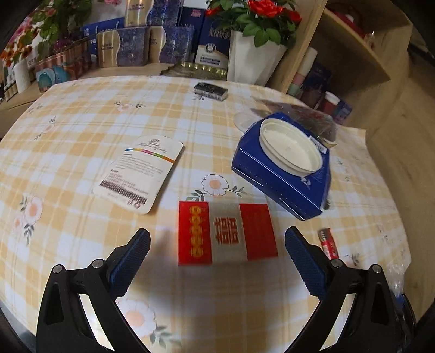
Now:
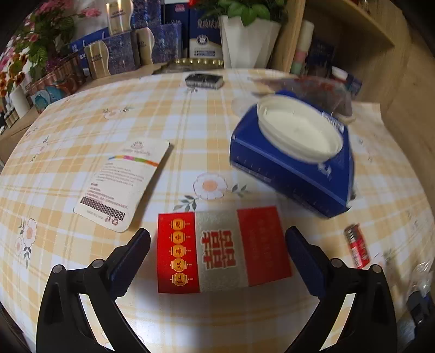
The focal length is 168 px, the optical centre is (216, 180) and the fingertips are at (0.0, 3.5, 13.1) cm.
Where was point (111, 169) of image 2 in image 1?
[131, 159]
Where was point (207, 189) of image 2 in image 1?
[213, 187]
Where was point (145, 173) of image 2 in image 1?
[163, 167]
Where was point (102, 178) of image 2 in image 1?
[122, 166]
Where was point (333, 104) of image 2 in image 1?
[321, 129]
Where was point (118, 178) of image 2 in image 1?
[139, 168]
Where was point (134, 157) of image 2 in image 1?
[153, 152]
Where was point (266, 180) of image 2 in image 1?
[259, 185]
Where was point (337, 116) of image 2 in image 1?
[322, 139]
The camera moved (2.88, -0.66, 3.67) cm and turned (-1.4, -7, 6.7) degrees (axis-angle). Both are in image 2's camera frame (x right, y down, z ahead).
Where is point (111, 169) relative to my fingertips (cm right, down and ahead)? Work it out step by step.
Match in image 1: (131, 159)
Lens distortion: too large to triangulate
Depth by eye ≈ 14.5 cm
Right of the camera ≈ -10.6 cm
Down from the camera ≈ -1.2 cm
Offset = (right, down, depth) - fingertips = (-10.6, -1.2, 14.5) - (0.0, 3.5, 13.1) = (-10.6, -4.7, 1.4) cm
If I closed now, would that point be between the fingertips? no
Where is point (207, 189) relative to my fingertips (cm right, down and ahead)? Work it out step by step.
Match in image 1: (213, 187)
Lens distortion: small
Without the rotation = (213, 187) rotated by (1.4, 7, -6.7) degrees = (234, 182)
Shift in x = 234 - 207 = 27 px
Pixels from centre = 234 - 216 = 18 px
Depth = (focal length · move right - pixels from centre · move ahead) / shift = (168 · 2.88 - 18 · 3.67) / 27 = (483.84 - 66.06) / 27 = 417.78 / 27 = 15.5 cm
Right of the camera = (x - centre x) · depth / focal length = (207 - 216) · 15.5 / 168 = -0.8 cm
Down from the camera = (y - centre y) · depth / focal length = (189 - 180) · 15.5 / 168 = 0.8 cm
Offset = (right, down, depth) - fingertips = (-0.8, 0.8, 15.5) - (0.0, 3.5, 13.1) = (-0.8, -2.7, 2.4) cm
If I closed now, would that point be between the fingertips? no
